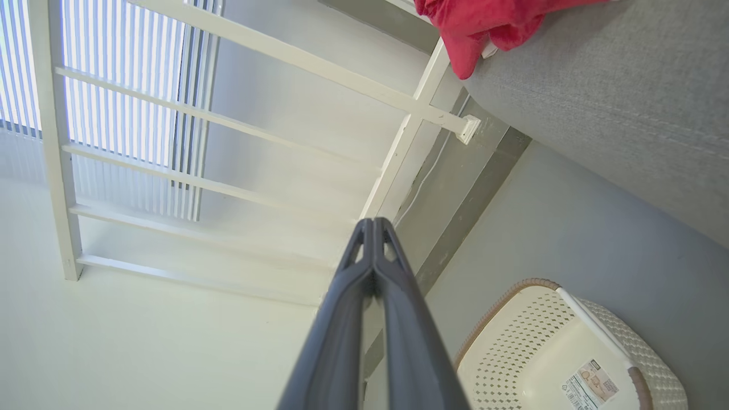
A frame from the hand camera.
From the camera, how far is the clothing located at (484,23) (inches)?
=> 9.4
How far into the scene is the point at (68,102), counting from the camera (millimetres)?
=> 660
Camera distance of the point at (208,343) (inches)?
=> 37.2
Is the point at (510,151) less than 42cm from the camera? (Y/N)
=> N
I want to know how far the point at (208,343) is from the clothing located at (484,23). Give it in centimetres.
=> 114.5
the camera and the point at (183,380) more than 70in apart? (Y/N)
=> N
